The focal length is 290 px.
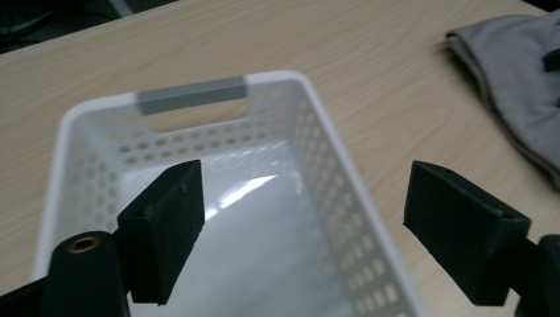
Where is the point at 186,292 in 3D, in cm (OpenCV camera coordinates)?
(-6.6, 9.5, 20.2)

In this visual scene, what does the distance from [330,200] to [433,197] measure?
0.133 meters

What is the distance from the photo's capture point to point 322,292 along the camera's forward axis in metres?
0.206

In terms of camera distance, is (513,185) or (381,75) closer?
(513,185)

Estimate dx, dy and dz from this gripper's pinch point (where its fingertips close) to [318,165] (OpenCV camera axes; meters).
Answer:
(0.021, -0.002, 0.110)

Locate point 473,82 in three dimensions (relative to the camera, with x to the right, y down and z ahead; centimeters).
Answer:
(23.2, -9.2, 34.2)

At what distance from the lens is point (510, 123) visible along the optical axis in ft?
0.978

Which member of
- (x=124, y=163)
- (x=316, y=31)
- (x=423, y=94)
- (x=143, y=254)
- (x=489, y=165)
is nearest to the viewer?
(x=143, y=254)

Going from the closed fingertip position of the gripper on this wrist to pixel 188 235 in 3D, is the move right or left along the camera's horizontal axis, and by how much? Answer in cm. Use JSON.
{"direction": "left", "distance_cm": 3.7}

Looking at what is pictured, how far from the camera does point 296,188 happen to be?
0.829 ft

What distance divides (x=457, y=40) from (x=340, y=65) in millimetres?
147

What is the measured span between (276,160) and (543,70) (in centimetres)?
34.9

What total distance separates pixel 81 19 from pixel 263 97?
176.3cm

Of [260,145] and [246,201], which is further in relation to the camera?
[260,145]

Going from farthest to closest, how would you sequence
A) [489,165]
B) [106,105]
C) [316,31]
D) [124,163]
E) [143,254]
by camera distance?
[316,31]
[489,165]
[124,163]
[106,105]
[143,254]

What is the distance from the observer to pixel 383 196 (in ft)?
0.825

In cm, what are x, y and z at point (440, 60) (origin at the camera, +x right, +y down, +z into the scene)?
(20.4, -12.6, 36.3)

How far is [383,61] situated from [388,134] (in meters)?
0.118

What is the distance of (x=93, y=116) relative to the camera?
197 mm

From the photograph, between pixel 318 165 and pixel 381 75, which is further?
pixel 381 75

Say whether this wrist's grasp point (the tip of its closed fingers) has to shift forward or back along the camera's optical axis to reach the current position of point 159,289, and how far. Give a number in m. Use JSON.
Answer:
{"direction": "back", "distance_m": 0.045}

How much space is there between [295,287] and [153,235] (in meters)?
0.165

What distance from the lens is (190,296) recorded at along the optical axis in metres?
0.201

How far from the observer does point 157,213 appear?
0.222 feet

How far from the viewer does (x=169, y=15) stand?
0.398 m

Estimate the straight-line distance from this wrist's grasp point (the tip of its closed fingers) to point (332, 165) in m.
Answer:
0.092

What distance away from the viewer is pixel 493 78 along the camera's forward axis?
0.322 m
